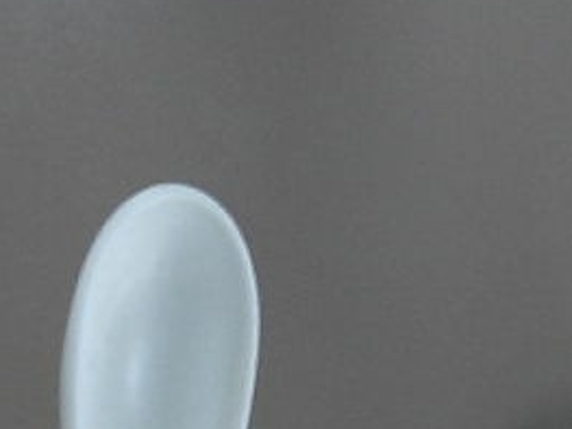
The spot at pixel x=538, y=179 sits 48.3 cm from the camera.
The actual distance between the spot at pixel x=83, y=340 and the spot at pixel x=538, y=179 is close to 35.6 cm.
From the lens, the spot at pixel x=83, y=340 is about 16.0 cm away.
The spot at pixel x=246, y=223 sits 40.8 cm from the camera.
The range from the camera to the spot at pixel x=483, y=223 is 46.1 cm.
